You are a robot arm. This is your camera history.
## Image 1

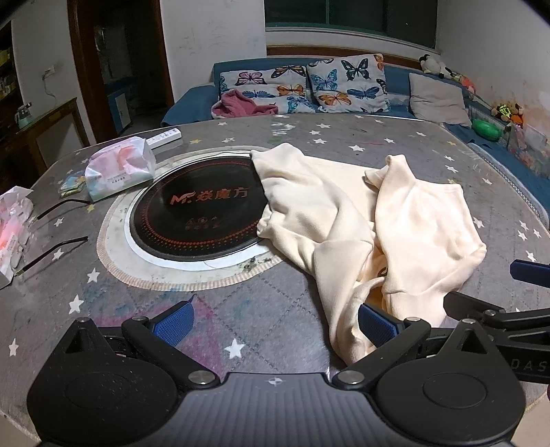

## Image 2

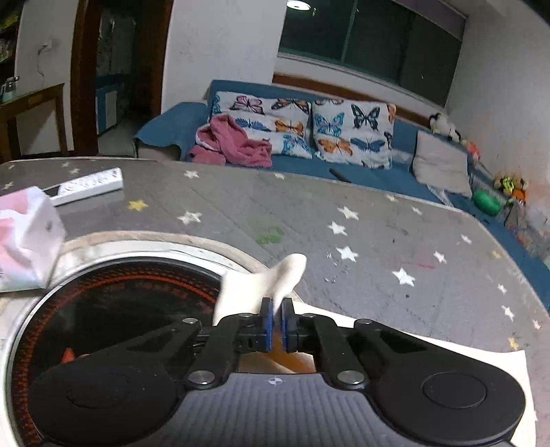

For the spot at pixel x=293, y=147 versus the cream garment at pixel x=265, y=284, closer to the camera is the cream garment at pixel x=265, y=284.
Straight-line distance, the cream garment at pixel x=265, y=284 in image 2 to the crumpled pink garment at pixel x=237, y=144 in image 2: 1169 mm.
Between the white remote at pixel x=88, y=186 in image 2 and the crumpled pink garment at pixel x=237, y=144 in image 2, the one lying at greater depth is the crumpled pink garment.
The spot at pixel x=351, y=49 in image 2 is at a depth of 1913 mm.
